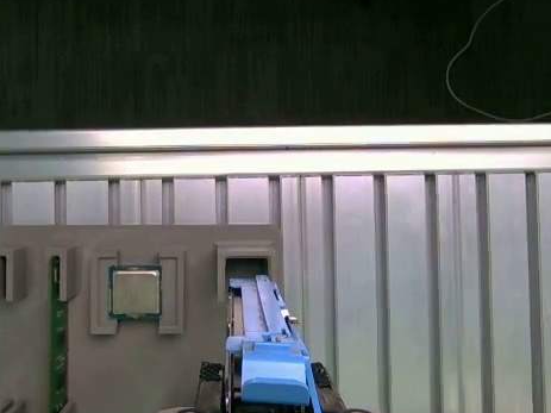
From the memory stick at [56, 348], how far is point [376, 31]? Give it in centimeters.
111.4
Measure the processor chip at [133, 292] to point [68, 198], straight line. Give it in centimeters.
8.5
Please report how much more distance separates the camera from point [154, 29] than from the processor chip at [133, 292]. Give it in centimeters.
80.2
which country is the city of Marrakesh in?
Morocco
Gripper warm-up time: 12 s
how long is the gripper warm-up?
12 seconds
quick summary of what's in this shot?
A blue gripper reaches over a grey fixture holding computer parts, set on a ribbed metal surface with a dark area behind it.
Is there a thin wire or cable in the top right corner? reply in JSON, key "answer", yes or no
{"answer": "yes"}
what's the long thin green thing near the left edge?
It looks like a stick of computer memory standing in a grey holder.
